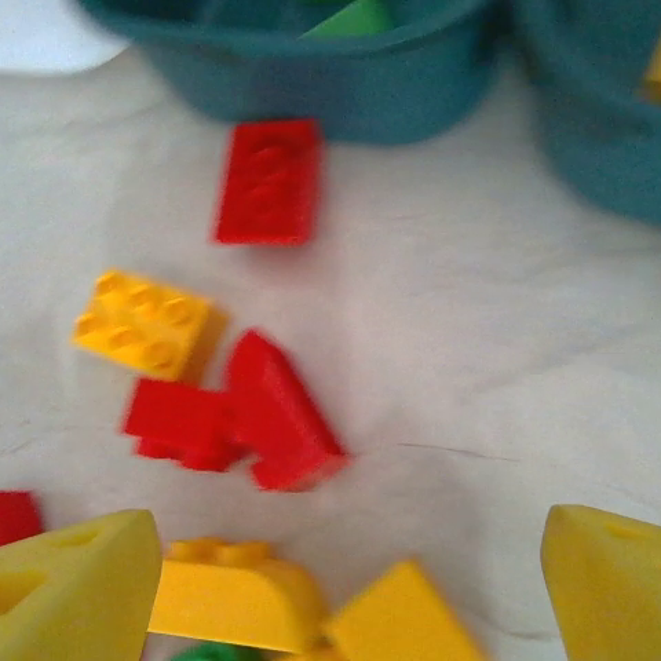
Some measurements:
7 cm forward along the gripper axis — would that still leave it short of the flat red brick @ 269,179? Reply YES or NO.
YES

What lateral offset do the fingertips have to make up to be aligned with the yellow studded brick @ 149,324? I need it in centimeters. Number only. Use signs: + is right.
-6.9

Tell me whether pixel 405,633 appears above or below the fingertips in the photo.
below

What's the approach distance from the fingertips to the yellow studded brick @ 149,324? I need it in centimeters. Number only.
10.4

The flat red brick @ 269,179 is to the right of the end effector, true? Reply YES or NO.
NO

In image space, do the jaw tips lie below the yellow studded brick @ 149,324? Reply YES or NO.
YES

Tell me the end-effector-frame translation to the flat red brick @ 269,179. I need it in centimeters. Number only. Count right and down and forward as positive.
-2.8, -3.6, 13.0

